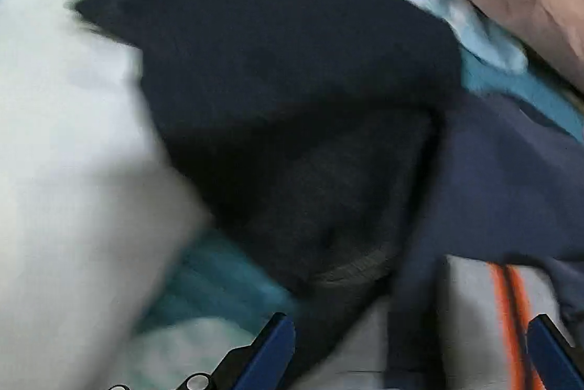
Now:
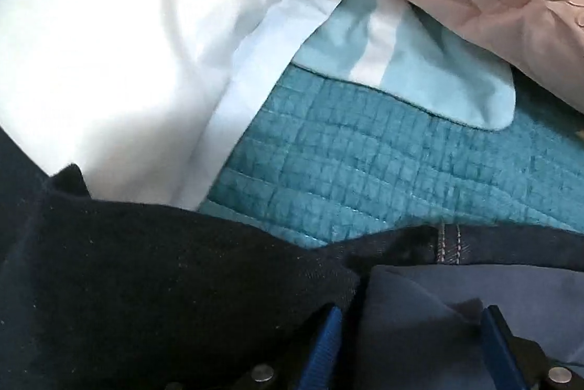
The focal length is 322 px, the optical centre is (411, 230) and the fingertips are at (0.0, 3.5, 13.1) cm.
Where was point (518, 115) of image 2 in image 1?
[528, 73]
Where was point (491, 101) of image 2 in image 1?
[512, 59]
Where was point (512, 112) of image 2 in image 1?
[524, 67]
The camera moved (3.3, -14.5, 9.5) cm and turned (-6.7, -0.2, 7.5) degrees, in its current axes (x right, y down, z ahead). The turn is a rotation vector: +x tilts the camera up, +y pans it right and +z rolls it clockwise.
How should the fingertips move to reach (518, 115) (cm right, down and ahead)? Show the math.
Same point in image 1: (528, 73)
Lens distortion: too large to triangulate
Depth ≈ 18.1 cm
Right of the camera ≈ 6.6 cm
Down from the camera ≈ -7.0 cm
Offset = (right, down, depth) - fingertips = (6.6, -7.0, 18.1) - (0.0, 3.5, 13.1) = (6.6, -10.5, 5.0) cm
Between the fingers? no
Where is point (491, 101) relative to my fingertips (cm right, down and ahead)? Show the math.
Same point in image 1: (512, 59)
Lens distortion: too large to triangulate
Depth ≈ 16.4 cm
Right of the camera ≈ 4.5 cm
Down from the camera ≈ -7.2 cm
Offset = (right, down, depth) - fingertips = (4.5, -7.2, 16.4) - (0.0, 3.5, 13.1) = (4.5, -10.7, 3.3) cm
Between the fingers? no
